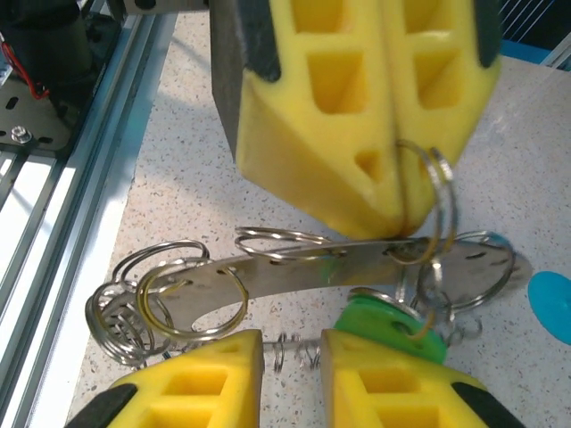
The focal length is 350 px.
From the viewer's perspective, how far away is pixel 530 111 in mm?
521

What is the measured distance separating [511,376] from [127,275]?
32.5cm

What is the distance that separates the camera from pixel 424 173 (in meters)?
0.065

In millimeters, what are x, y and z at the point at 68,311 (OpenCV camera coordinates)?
(-153, 66, 242)

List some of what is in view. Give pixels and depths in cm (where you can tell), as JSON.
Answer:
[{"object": "split ring", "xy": [443, 196]}, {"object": "keys", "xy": [383, 324], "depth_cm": 8.6}, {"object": "keyring", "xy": [293, 270]}]

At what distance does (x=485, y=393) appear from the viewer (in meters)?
0.061

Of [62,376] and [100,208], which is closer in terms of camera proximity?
[62,376]

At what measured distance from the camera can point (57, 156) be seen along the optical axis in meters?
0.295

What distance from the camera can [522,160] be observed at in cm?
45.2

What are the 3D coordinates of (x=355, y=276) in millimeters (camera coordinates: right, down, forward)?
(17, 15, 88)

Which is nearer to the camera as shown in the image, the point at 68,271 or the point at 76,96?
the point at 68,271

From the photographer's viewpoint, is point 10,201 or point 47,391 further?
point 10,201

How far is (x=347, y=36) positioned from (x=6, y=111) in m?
0.351

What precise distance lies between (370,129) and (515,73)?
663 millimetres

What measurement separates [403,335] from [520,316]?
316 millimetres

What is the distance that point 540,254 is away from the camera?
37.3 cm

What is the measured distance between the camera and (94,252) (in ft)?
0.875

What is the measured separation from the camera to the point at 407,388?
2.76 inches
